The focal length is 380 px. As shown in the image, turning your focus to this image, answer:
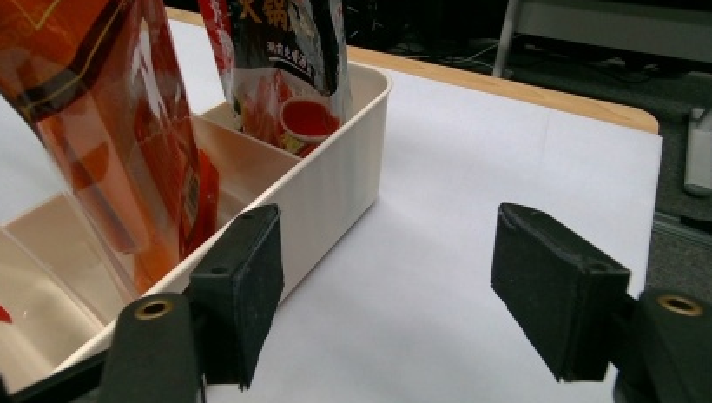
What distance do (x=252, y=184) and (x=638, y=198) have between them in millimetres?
282

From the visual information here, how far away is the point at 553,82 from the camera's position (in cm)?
171.5

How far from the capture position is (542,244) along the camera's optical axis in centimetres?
7.9

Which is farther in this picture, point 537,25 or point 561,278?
point 537,25

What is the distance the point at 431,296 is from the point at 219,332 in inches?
6.94

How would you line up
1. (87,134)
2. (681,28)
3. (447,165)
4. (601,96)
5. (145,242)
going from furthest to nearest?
(601,96)
(681,28)
(447,165)
(145,242)
(87,134)

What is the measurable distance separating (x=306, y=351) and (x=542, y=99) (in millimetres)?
360

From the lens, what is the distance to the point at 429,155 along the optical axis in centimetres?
31.9

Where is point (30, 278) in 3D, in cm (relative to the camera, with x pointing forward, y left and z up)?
(21.6, 18.8, -4.5)

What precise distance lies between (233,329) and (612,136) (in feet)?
1.219

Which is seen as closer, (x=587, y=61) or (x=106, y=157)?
(x=106, y=157)

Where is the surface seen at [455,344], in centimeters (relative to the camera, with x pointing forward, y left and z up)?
(20.3, -5.4, -7.7)

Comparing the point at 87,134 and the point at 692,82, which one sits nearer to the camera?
the point at 87,134

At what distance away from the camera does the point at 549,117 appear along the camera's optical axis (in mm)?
355

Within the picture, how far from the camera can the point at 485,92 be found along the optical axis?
38.8cm

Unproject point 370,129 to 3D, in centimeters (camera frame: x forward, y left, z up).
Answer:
(21.5, -0.8, 4.1)

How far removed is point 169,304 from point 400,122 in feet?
1.037

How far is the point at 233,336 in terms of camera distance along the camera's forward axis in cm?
6.5

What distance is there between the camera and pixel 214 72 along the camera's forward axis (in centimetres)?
44.8

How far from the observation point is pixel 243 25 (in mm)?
218

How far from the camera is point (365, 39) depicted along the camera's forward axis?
1.831 m

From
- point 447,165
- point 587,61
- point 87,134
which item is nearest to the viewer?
point 87,134

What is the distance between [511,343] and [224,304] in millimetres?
184
